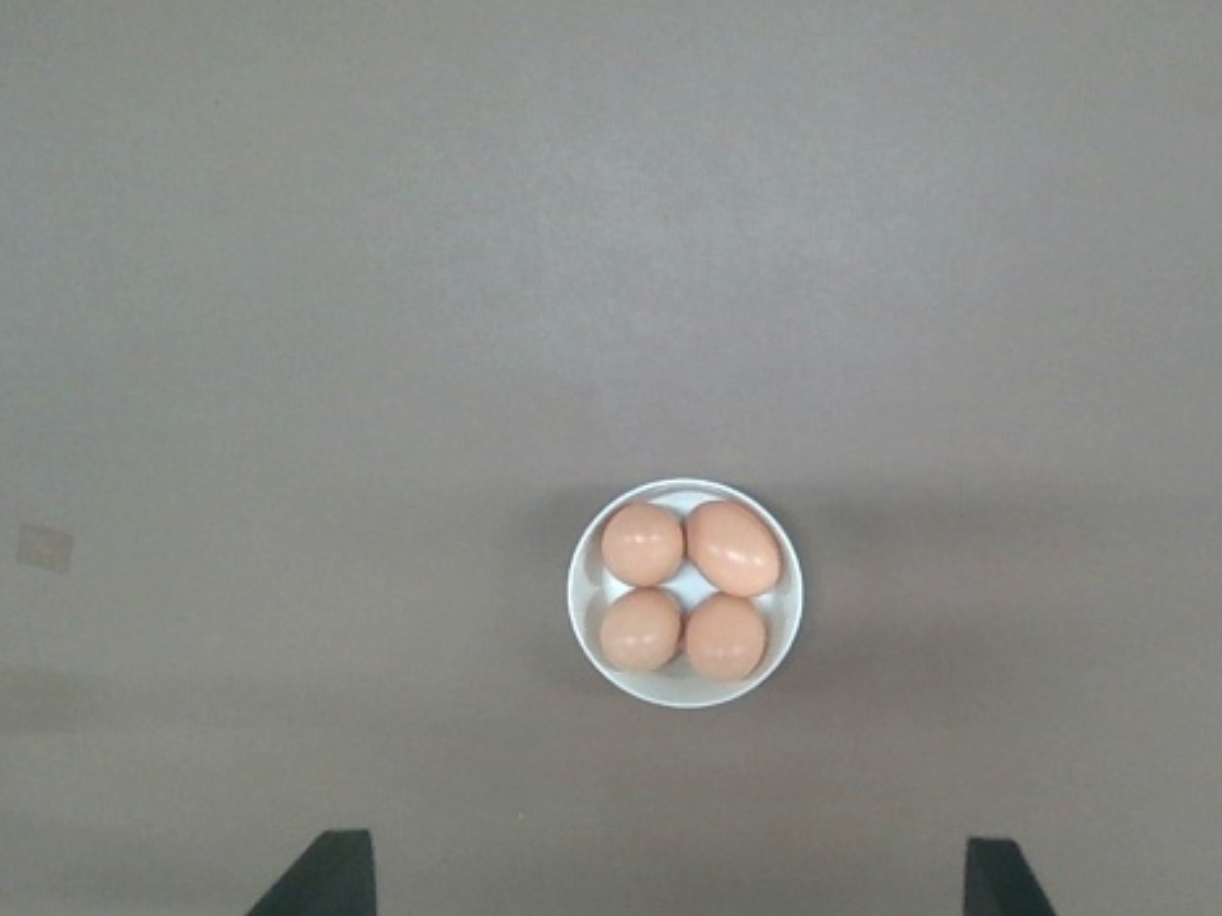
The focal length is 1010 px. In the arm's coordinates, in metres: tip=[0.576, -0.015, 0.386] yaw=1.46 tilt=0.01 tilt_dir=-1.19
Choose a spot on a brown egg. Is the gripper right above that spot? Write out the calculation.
Brown egg: at (730, 543)
Where the gripper would land: (725, 530)
Error right in the image ≈ 0.003 m
Error up in the image ≈ -0.007 m
Image right, in the arm's axes = (cos(yaw), sin(yaw)) = (cos(1.46), sin(1.46)) = (0.111, 0.994)
Image up, in the arm's axes = (-sin(yaw), cos(yaw)) = (-0.994, 0.111)
Move = error right × image right + error up × image up = 0.003 × (0.111, 0.994) + (-0.007) × (-0.994, 0.111) = (0.007, 0.002) m
Target = tip + move = (0.576, -0.015) + (0.007, 0.002) = (0.583, -0.013) m
Distance to move = √(0.007² + 0.002²) = 0.007 m
Lined up (within 0.02 m)? 0.007 < 0.02, so yes
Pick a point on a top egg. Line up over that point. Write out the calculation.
Top egg: at (644, 533)
Where the gripper would land: (725, 530)
Error right in the image ≈ -0.040 m
Error up in the image ≈ 0.001 m
Image right, in the arm's axes = (cos(yaw), sin(yaw)) = (cos(1.46), sin(1.46)) = (0.111, 0.994)
Image up, in the arm's axes = (-sin(yaw), cos(yaw)) = (-0.994, 0.111)
Move = error right × image right + error up × image up = -0.040 × (0.111, 0.994) + 0.001 × (-0.994, 0.111) = (-0.005, -0.040) m
Target = tip + move = (0.576, -0.015) + (-0.005, -0.040) = (0.571, -0.055) m
Distance to move = √((-0.005)² + (-0.040)²) = 0.040 m
Lined up to begin with (within 0.02 m)? 0.040 ≥ 0.02, so no
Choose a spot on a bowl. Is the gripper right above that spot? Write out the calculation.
Bowl: at (673, 686)
Where the gripper would land: (725, 530)
Error right in the image ≈ -0.028 m
Error up in the image ≈ -0.081 m
Image right, in the arm's axes = (cos(yaw), sin(yaw)) = (cos(1.46), sin(1.46)) = (0.111, 0.994)
Image up, in the arm's axes = (-sin(yaw), cos(yaw)) = (-0.994, 0.111)
Move = error right × image right + error up × image up = -0.028 × (0.111, 0.994) + (-0.081) × (-0.994, 0.111) = (0.077, -0.037) m
Target = tip + move = (0.576, -0.015) + (0.077, -0.037) = (0.653, -0.052) m
Distance to move = √(0.077² + (-0.037)²) = 0.085 m
Lined up (within 0.02 m)? 0.085 ≥ 0.02, so no
